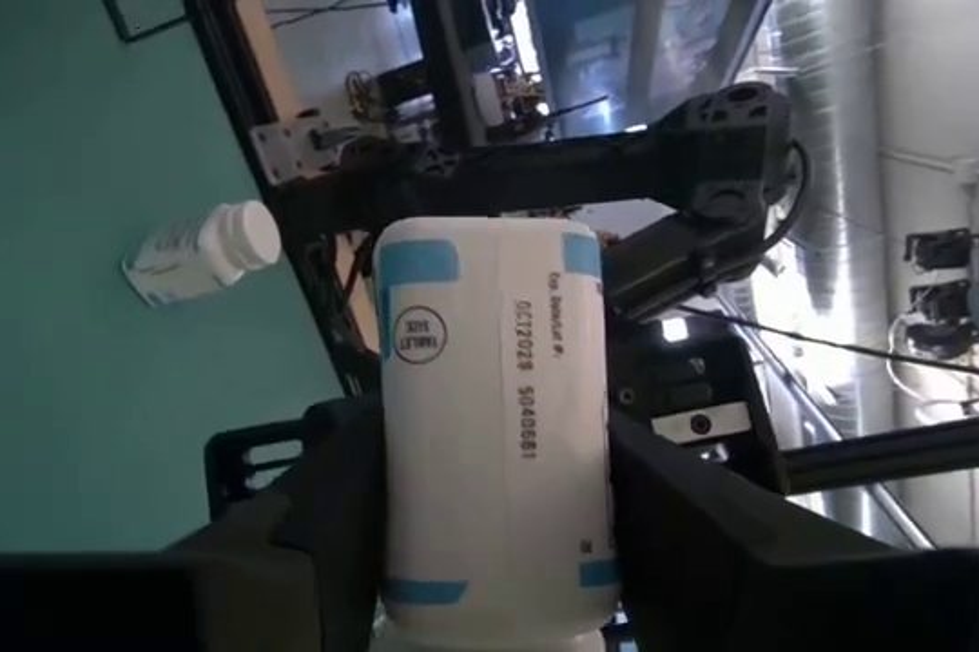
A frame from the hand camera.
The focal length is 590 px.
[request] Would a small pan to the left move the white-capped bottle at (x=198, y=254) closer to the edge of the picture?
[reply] no
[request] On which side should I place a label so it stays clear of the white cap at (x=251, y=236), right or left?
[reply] right
